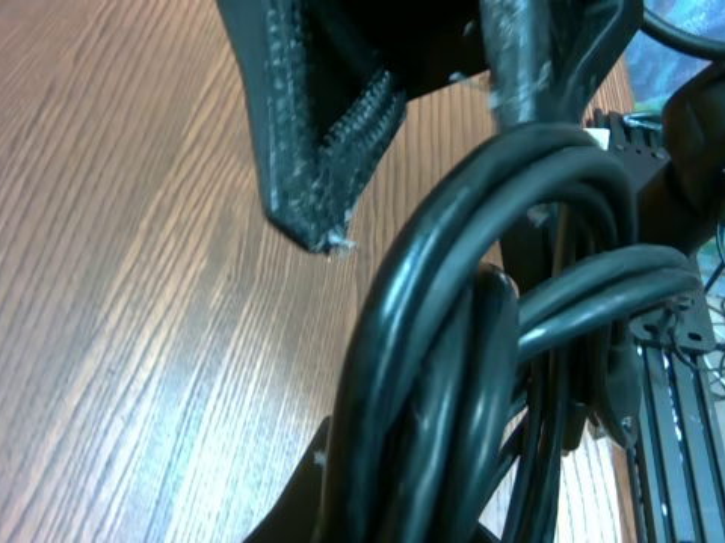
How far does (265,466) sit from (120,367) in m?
0.112

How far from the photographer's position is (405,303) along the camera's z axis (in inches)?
2.36

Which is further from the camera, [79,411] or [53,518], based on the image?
[79,411]

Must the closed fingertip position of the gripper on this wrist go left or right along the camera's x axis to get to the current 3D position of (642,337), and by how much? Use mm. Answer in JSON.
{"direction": "right", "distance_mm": 197}

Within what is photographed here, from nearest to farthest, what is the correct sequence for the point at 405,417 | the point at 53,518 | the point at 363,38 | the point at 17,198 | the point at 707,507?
the point at 405,417, the point at 363,38, the point at 53,518, the point at 707,507, the point at 17,198

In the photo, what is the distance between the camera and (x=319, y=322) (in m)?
0.348

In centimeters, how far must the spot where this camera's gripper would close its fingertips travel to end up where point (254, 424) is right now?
23.3

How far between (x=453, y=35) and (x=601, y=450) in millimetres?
305

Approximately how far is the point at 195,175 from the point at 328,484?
37.2 cm

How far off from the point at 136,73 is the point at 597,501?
497mm

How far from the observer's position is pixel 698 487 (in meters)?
0.302

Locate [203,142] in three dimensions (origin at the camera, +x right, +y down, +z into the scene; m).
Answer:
(-0.132, -0.107, 0.412)

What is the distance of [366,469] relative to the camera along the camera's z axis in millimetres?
60

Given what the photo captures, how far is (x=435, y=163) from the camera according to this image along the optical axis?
1.419 ft

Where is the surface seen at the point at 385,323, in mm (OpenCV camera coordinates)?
(3, 6, 60)

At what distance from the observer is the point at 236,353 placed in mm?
329

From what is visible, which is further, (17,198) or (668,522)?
(17,198)

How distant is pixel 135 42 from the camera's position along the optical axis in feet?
1.508

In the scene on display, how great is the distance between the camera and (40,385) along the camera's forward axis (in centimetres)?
30.5

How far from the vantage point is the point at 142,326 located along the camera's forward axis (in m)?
0.331

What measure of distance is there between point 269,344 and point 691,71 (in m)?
0.900

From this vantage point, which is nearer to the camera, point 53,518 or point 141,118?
point 53,518

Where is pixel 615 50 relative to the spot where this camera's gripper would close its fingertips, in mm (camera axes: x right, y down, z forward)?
(49, -79, 3)

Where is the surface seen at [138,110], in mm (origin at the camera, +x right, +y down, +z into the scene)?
(-188, -135, 420)

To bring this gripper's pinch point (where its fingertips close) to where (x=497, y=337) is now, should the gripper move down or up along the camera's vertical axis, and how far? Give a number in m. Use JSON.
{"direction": "up", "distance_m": 0.025}

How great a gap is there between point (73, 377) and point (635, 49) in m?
0.948

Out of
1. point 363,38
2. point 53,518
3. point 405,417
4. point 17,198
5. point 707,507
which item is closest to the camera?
point 405,417
